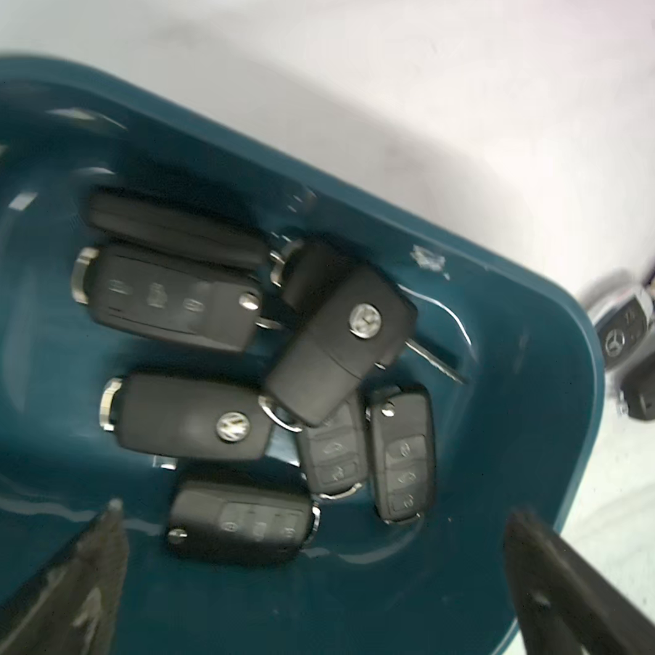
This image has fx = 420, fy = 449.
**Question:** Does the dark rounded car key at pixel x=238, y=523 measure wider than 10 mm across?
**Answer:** Yes.

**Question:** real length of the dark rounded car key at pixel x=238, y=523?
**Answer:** 63 mm.

